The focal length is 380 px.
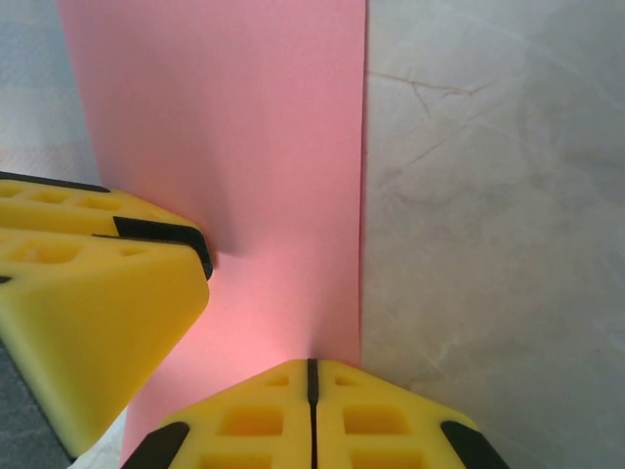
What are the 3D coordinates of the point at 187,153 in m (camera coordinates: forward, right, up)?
(0.097, -0.030, 0.021)

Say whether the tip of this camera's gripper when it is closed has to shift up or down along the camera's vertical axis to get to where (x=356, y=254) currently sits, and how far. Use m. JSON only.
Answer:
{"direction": "up", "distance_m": 0.031}

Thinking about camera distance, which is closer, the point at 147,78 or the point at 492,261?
the point at 492,261

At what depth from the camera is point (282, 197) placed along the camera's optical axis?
0.271 feet

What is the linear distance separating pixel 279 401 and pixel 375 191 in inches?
1.66

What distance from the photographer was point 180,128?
0.095 meters

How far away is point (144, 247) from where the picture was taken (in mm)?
80

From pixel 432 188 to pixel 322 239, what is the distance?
0.026 metres

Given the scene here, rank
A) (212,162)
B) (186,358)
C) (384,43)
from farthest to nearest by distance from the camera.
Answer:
1. (186,358)
2. (212,162)
3. (384,43)

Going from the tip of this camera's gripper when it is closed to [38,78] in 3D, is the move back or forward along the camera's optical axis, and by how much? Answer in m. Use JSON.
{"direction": "forward", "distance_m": 0.038}

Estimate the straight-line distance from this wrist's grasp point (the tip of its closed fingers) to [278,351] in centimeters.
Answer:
1.3

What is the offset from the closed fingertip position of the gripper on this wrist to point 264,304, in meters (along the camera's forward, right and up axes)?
(0.005, -0.013, 0.018)

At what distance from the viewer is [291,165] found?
78 millimetres

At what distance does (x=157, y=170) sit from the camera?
106mm

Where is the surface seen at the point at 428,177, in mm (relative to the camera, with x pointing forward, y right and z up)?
(63, 20, 10)

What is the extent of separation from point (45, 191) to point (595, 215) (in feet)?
0.392

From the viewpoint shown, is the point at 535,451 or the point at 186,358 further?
the point at 186,358

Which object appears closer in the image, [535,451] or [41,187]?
[535,451]

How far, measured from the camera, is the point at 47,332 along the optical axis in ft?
0.194

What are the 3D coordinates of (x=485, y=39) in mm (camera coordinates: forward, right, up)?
(52, 24, 27)

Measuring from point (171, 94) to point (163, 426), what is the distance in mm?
73

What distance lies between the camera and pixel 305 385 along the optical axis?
0.248 ft

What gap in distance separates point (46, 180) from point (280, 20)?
8.6cm

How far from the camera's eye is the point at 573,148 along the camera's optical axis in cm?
5.0

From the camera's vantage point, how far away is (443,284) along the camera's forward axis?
0.067m

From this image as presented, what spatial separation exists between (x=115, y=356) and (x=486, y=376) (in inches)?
2.63

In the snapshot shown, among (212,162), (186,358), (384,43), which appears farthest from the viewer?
(186,358)
